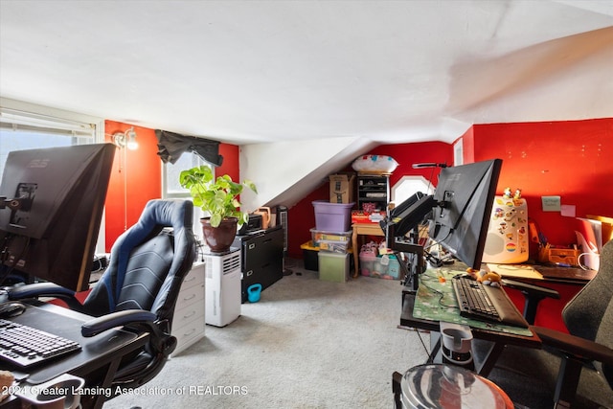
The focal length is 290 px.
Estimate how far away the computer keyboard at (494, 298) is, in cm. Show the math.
Opposite edges: (452, 279), (527, 327)
Physical span ~ 36.1 cm
Span in the image = sqrt((527 - 452)**2 + (327 - 279)**2) = 89 px
Depth = focal length * physical span / span in the image = 290 * 36.1 / 89 = 117.6 cm
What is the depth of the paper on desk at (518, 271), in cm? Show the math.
Opposite edges: (490, 269), (539, 272)
Physical span ~ 31.6 cm
Span in the image = sqrt((539 - 490)**2 + (272 - 269)**2) = 49 px
Depth = focal length * physical span / span in the image = 290 * 31.6 / 49 = 187.0 cm
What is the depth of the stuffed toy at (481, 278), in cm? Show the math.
Opposite edges: (466, 273), (501, 279)
Physical span ~ 18.0 cm
Span in the image = sqrt((501 - 466)**2 + (279 - 273)**2) = 36 px
Depth = focal length * physical span / span in the image = 290 * 18.0 / 36 = 145.0 cm
